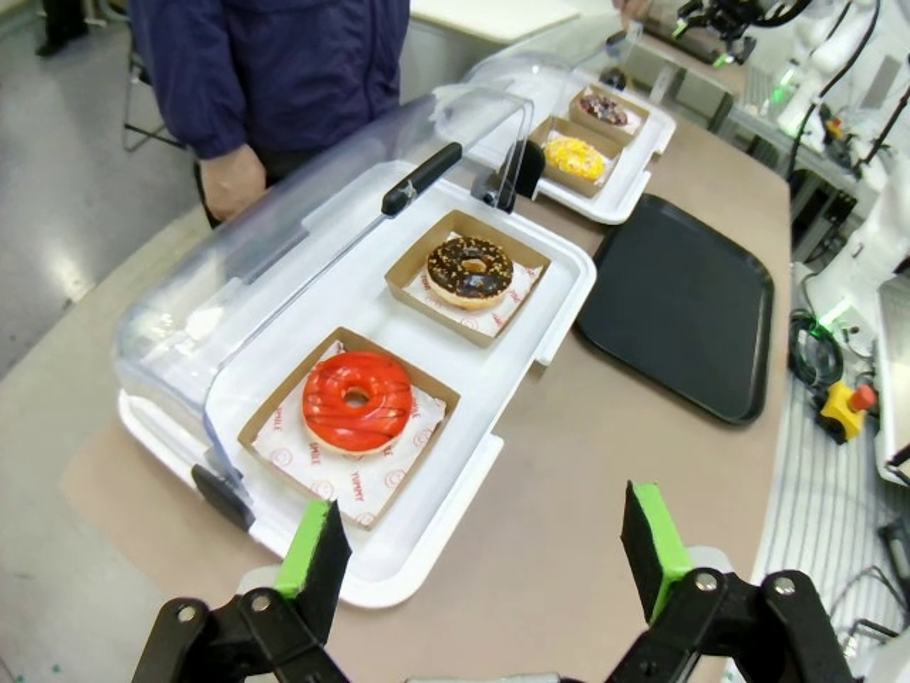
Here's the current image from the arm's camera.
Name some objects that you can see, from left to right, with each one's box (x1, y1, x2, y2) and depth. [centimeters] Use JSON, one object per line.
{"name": "white display case", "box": [115, 87, 596, 608], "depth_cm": 28.0}
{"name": "red frosted donut", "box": [303, 351, 412, 455], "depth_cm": 42.9}
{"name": "cardboard box tray", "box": [385, 211, 550, 347], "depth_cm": 52.3}
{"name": "chocolate donut", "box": [427, 238, 513, 309], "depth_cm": 53.4}
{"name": "white display case", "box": [465, 31, 675, 225], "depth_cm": 92.4}
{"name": "cardboard box tray", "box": [530, 117, 624, 198], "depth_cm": 77.0}
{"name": "yellow donut", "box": [545, 137, 606, 181], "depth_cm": 70.3}
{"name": "cardboard box tray", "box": [569, 85, 650, 147], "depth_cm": 81.5}
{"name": "black serving tray", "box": [576, 195, 774, 424], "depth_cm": 62.0}
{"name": "chocolate donut", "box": [579, 92, 628, 127], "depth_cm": 82.3}

